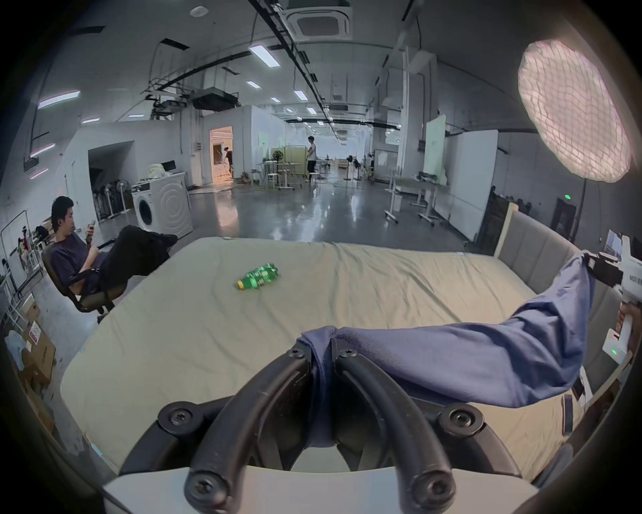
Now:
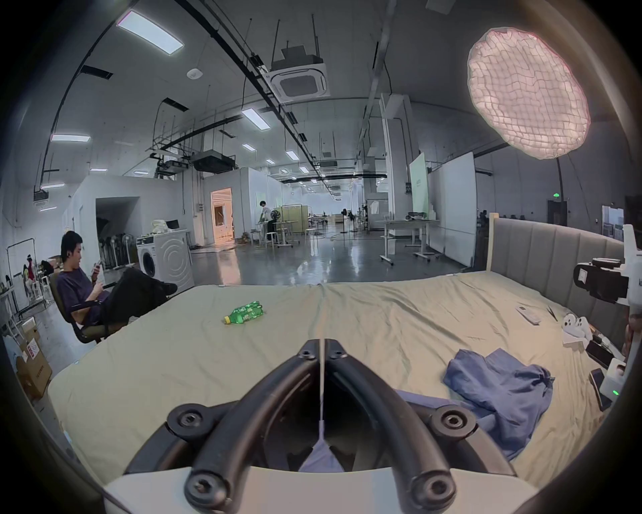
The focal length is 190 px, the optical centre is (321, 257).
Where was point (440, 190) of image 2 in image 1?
[455, 157]
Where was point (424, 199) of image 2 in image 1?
[437, 161]
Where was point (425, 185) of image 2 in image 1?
[441, 148]
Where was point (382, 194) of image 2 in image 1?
[392, 146]
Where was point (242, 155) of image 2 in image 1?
[245, 92]
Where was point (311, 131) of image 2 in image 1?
[323, 72]
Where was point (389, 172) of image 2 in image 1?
[403, 126]
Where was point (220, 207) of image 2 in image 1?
[219, 145]
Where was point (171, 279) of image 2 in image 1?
[169, 226]
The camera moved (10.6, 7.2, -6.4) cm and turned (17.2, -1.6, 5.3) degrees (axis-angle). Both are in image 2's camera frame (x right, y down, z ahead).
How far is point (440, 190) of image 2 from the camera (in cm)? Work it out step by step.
Match in image 1: (455, 157)
Lens distortion: too large to triangulate
Depth ≈ 316.6 cm
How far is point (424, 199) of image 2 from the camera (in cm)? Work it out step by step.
Match in image 1: (437, 161)
Lens distortion: too large to triangulate
Depth ≈ 353.9 cm
